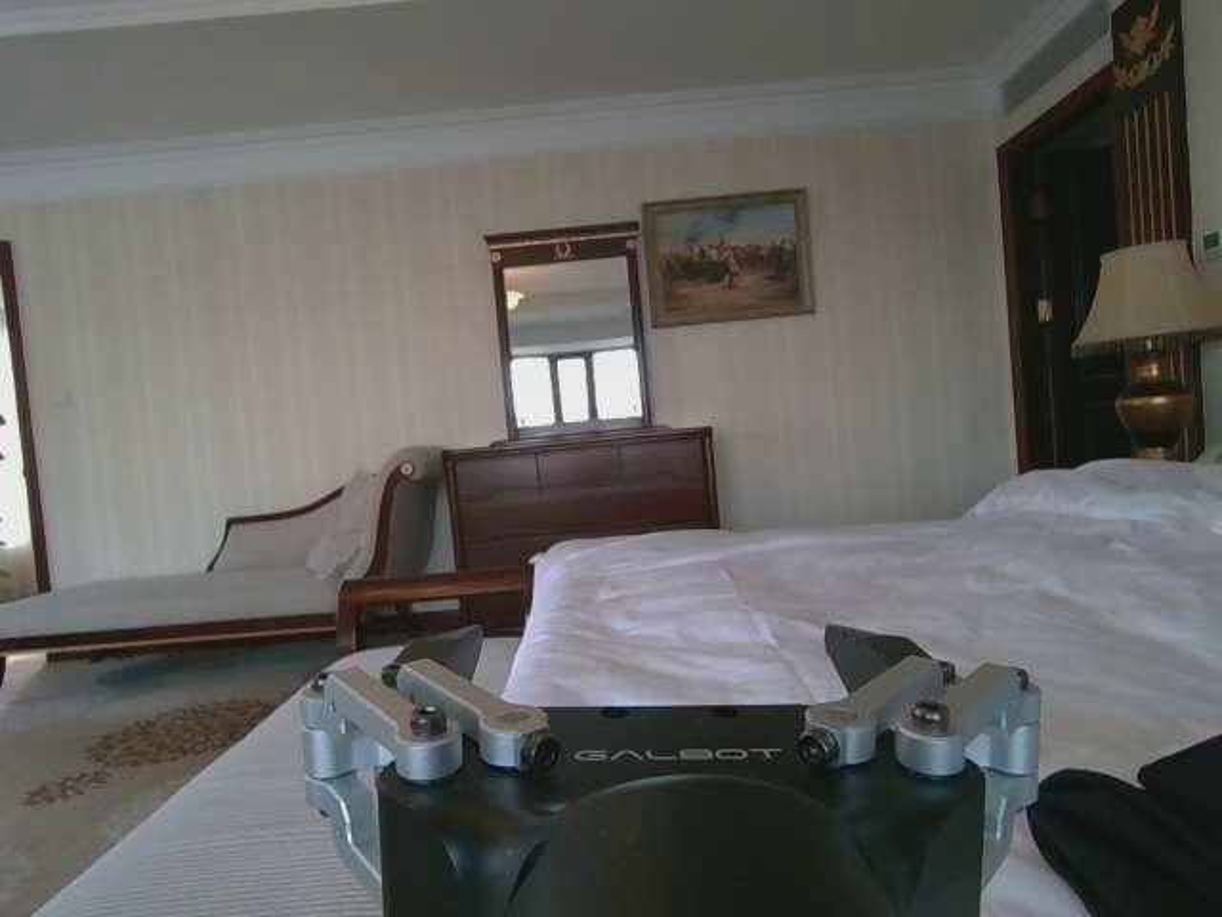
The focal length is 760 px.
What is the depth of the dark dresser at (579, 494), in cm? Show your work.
Actual span ≈ 112.6 cm
Opposite edges: (451, 510), (715, 479)
Apparent span = √((715 − 451)² + (510 − 479)²) = 266 px
Depth = focal length × actual span / apparent span = 760 × 112.6 / 266 = 321.7 cm
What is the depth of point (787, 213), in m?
3.629
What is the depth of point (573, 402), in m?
3.641
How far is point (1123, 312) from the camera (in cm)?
233.3
